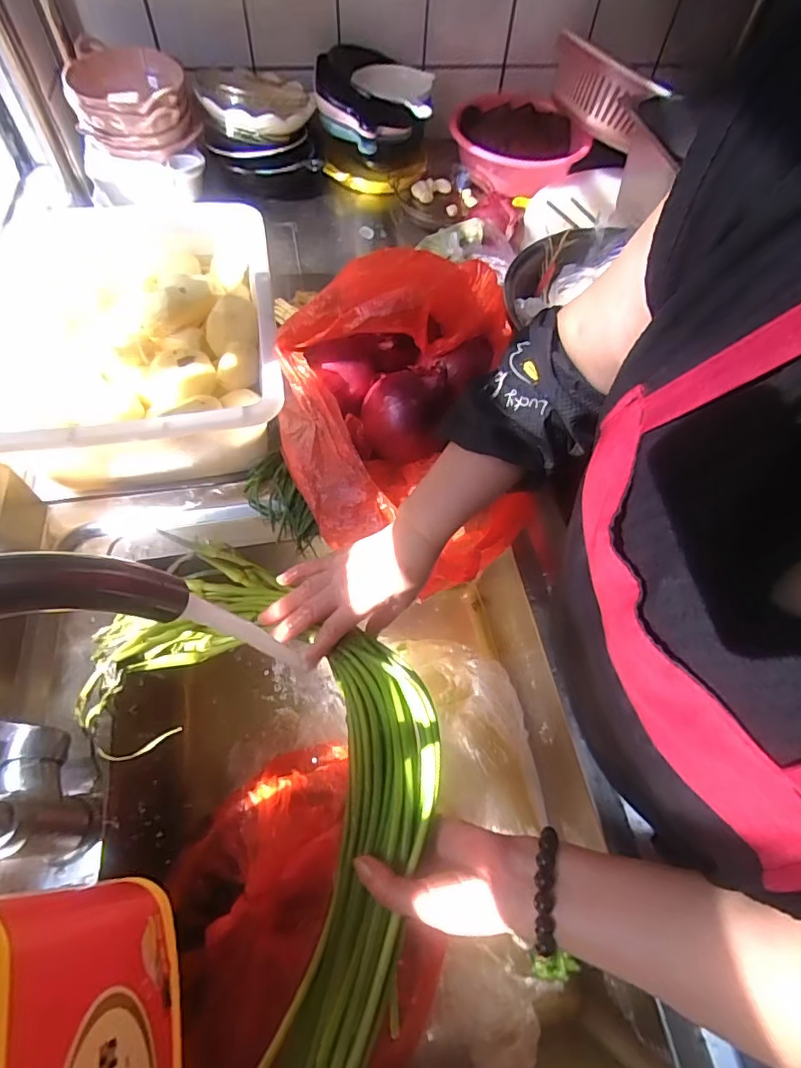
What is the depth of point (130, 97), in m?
0.685
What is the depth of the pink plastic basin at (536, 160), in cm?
85.9
